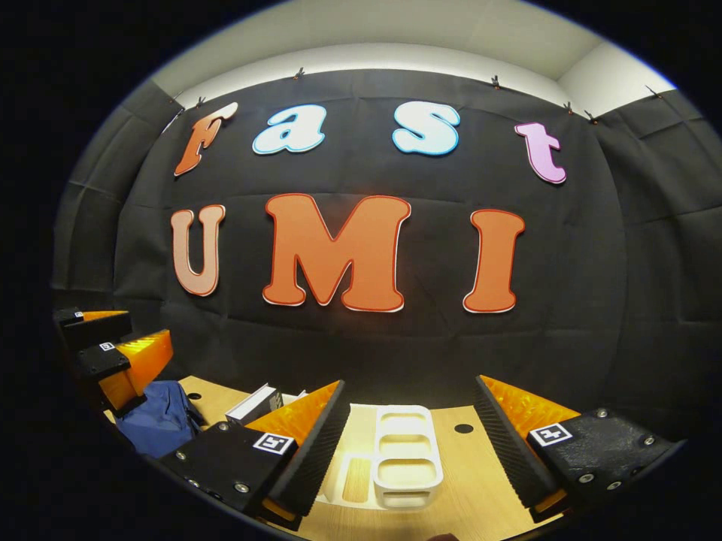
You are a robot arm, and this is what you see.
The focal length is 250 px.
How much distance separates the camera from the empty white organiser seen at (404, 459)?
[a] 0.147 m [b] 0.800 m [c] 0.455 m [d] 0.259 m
d
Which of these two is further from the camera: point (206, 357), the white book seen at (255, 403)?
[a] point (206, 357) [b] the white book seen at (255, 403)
a
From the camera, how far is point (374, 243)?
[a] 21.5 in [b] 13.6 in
a
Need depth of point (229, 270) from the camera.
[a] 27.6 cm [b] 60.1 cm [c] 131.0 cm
b
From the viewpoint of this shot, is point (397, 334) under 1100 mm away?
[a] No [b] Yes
b
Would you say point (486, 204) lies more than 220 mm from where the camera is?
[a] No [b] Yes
b
